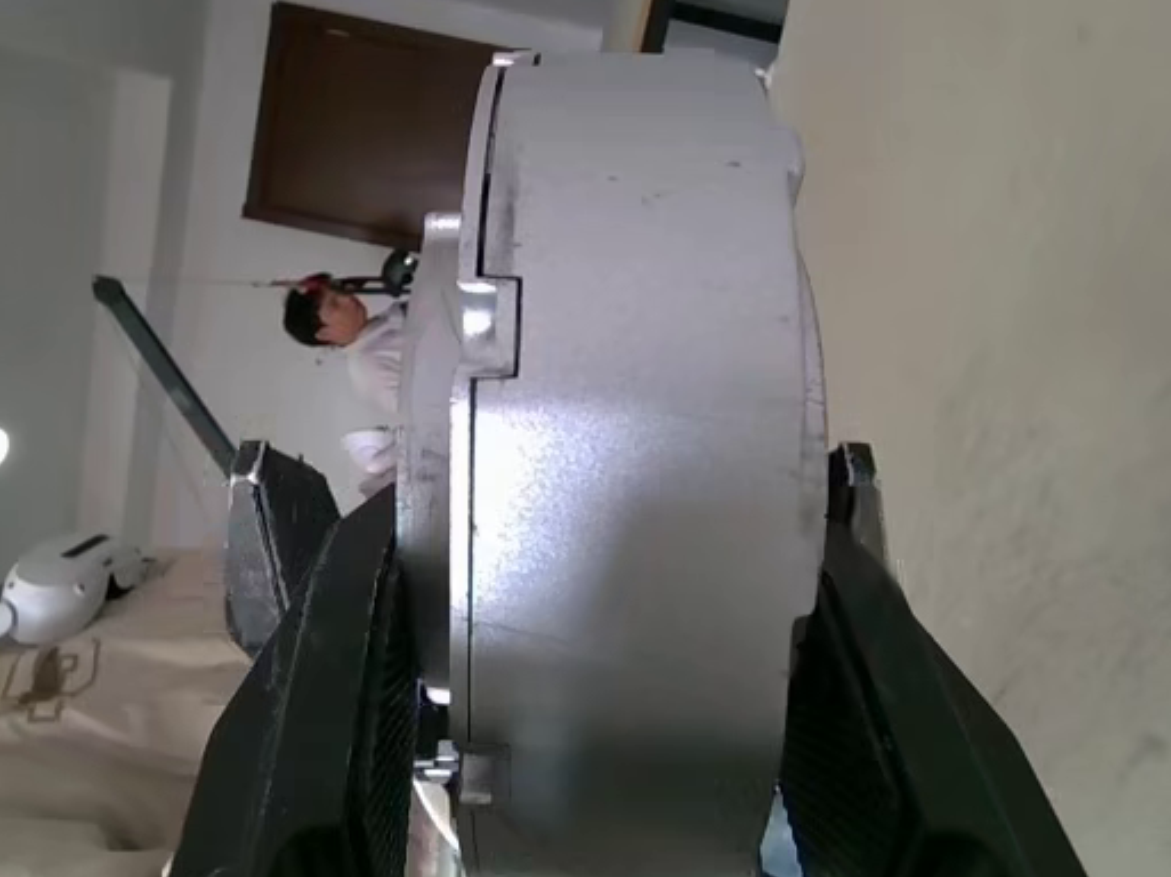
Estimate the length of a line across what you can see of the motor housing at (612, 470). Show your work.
Actual size ≈ 2.9 cm
Endpoints: (451, 467), (826, 475)
Apparent size = sqrt((826 - 451)^2 + (475 - 467)^2) = 375 px
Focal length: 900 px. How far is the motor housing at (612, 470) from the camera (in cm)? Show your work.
Distance from the camera = focal length * actual size / apparent size = 900 * 2.9 / 375 = 7.0 cm
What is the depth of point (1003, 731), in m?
0.07
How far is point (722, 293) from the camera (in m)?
0.07
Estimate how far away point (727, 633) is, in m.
0.07
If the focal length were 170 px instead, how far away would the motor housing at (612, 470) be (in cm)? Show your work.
Distance from the camera = focal length * actual size / apparent size = 170 * 2.9 / 375 = 1.3 cm
